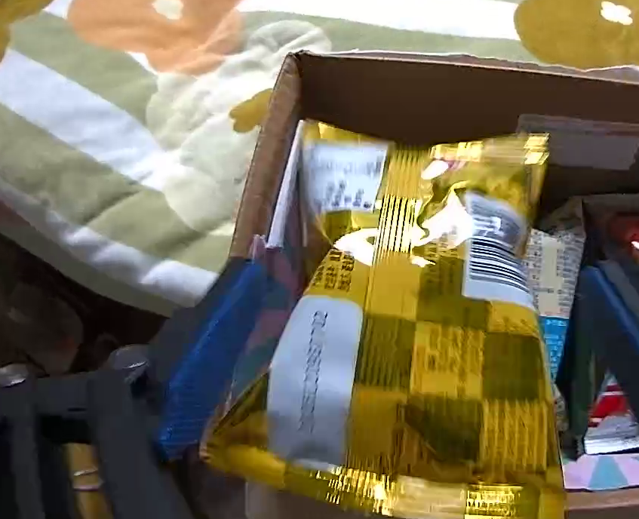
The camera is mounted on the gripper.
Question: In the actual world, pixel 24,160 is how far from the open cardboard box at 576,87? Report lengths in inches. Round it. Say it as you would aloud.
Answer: twenty inches

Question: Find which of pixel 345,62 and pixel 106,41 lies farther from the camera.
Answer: pixel 106,41

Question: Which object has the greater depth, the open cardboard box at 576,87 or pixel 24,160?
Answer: pixel 24,160

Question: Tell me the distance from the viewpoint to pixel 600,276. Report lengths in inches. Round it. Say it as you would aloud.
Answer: four inches

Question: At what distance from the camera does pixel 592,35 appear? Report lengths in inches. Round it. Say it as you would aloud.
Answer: eighteen inches

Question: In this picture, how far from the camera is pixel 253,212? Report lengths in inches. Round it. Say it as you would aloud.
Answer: seven inches

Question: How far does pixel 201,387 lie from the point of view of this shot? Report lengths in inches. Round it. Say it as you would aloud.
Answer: four inches

